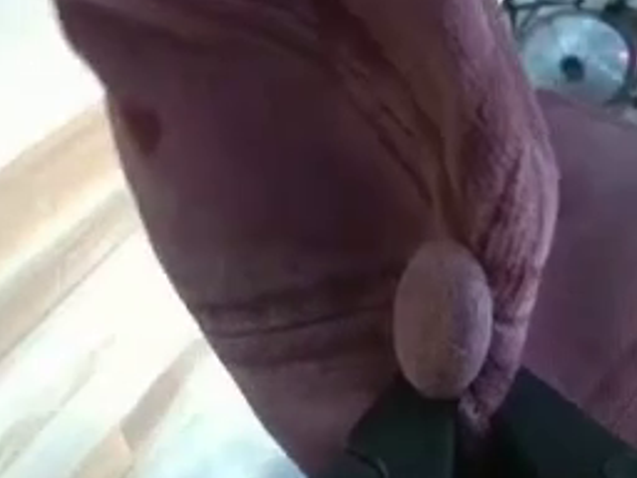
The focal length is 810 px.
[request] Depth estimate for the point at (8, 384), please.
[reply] 14.3 inches or so.
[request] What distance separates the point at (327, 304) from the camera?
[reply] Estimated at 4.5 inches.
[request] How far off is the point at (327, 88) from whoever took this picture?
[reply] Approximately 4.4 inches.
